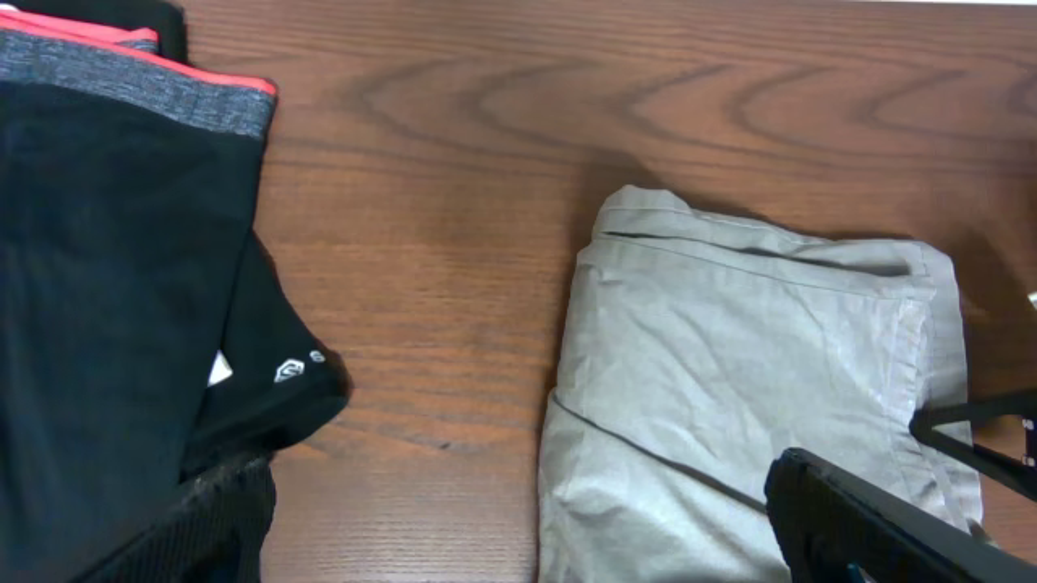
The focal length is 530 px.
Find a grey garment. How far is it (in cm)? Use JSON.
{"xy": [765, 340], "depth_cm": 35.9}
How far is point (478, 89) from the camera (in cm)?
39.6
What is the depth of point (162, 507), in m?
0.070
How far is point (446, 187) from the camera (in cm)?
37.8
